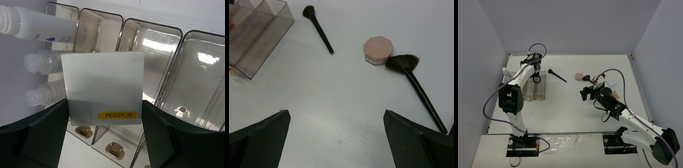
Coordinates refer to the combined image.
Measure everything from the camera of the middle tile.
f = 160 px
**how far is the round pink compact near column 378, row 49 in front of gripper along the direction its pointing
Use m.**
approx. 0.219 m

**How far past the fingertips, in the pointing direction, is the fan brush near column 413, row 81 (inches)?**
approx. 5.9 in

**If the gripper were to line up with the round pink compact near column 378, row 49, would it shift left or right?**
right

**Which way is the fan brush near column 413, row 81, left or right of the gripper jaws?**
right

